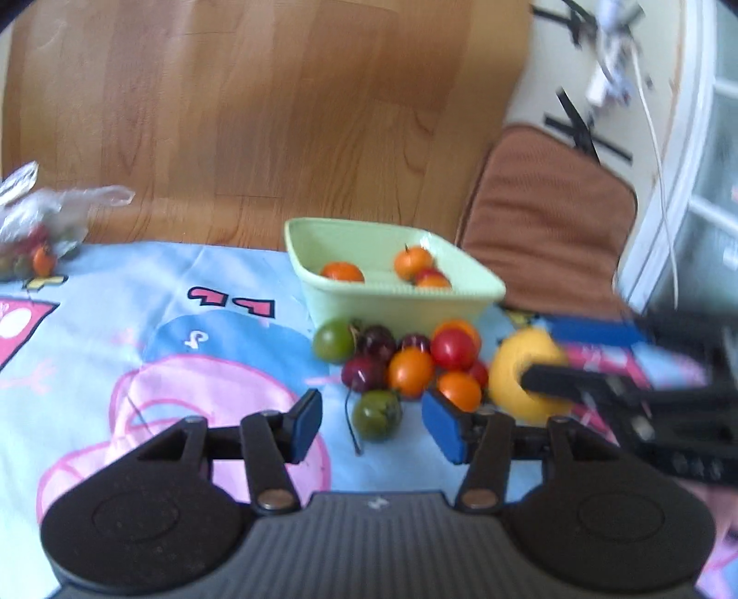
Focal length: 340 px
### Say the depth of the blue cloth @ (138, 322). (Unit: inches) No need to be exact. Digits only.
9

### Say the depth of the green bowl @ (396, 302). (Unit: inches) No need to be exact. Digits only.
9

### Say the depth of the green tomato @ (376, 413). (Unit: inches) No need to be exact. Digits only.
7

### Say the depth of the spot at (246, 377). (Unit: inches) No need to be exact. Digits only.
8

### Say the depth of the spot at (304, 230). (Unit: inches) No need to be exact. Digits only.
14

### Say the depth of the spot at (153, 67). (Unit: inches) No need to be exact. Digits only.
10

